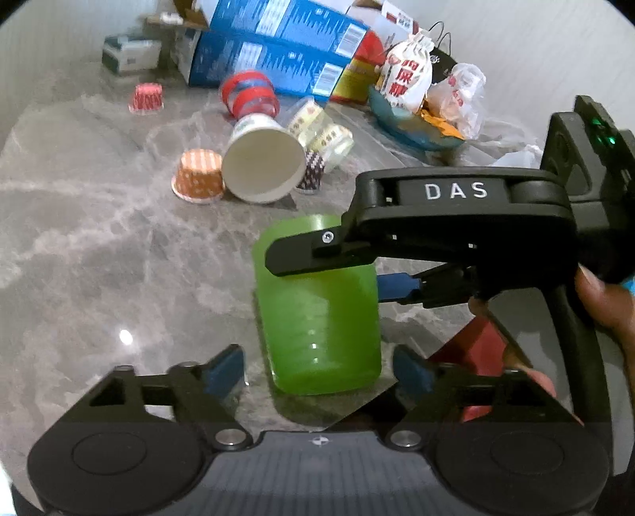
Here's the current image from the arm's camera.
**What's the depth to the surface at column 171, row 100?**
roughly 12.9 in

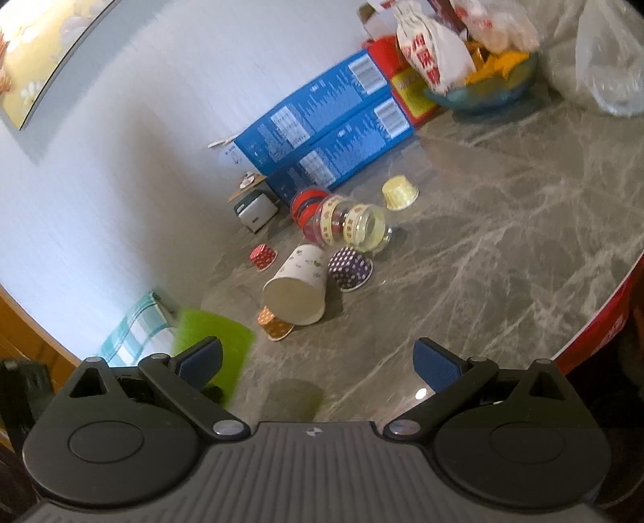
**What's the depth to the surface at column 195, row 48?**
roughly 23.2 in

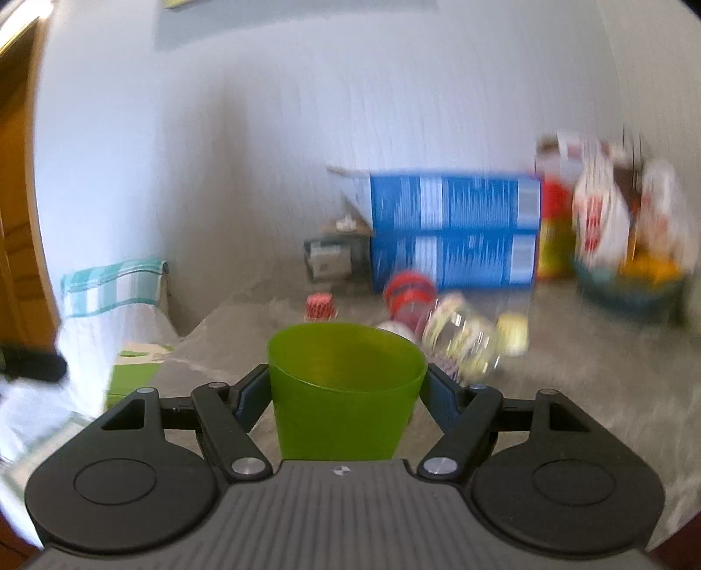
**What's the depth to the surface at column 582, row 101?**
roughly 25.2 in

